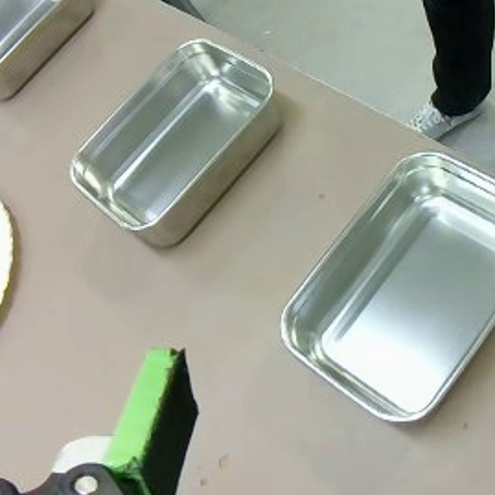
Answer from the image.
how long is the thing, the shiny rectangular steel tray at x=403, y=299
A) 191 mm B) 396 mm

A) 191 mm

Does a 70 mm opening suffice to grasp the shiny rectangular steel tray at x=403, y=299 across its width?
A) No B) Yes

A) No

